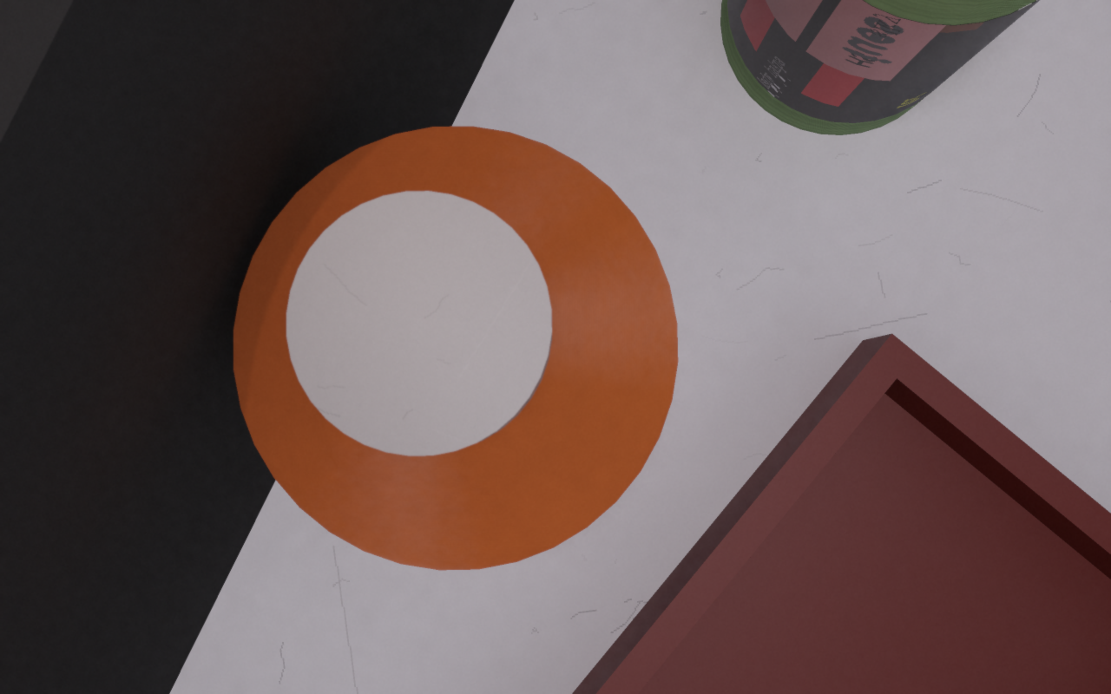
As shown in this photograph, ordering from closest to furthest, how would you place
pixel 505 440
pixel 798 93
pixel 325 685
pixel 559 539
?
pixel 505 440
pixel 559 539
pixel 798 93
pixel 325 685

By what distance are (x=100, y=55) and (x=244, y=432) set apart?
0.15m

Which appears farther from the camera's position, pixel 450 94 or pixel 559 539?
pixel 450 94

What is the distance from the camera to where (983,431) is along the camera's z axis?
0.31 m

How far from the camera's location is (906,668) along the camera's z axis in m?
0.34

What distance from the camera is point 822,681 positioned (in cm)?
33.4

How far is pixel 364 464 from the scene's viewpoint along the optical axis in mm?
186

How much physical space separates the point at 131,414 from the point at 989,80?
9.32 inches

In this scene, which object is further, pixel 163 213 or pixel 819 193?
pixel 819 193

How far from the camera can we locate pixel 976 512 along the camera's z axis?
0.34m

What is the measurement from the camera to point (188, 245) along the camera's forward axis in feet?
0.61

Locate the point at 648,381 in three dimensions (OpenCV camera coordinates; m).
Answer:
(0.014, 0.005, 0.203)

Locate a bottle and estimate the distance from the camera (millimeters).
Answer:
(455, 348), 155 millimeters

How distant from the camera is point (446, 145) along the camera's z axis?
0.673 feet

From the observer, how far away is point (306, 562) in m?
0.34

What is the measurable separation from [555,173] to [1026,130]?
18.4 centimetres

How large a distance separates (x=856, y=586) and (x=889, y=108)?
11.5 centimetres

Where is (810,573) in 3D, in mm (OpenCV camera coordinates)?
(62, 55, 336)
